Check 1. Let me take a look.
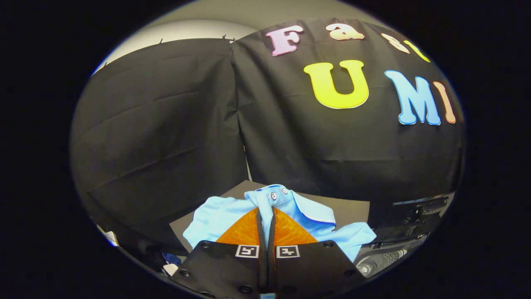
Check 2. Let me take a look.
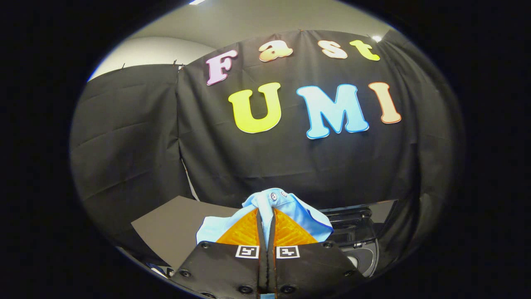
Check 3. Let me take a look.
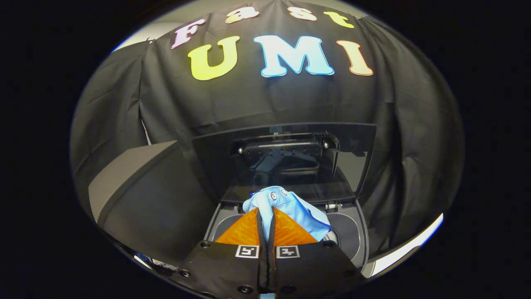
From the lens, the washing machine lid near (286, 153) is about 22.9 centimetres away.
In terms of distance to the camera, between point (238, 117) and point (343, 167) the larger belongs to point (238, 117).
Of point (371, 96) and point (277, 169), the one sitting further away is point (371, 96).
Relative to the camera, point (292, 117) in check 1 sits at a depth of 69.7 centimetres.
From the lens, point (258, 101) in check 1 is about 74.8 centimetres away.
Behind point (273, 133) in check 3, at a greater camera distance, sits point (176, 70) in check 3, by 28.6 centimetres.
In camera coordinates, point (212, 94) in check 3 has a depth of 58.5 centimetres.
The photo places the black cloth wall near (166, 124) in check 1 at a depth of 53.3 centimetres.
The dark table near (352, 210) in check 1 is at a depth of 22.1 centimetres.
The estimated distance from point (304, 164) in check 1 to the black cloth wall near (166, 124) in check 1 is 79.3 centimetres.
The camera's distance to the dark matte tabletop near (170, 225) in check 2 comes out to 26.2 centimetres.
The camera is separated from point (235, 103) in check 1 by 80.0 centimetres.
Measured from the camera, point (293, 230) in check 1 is 9.2 centimetres away.
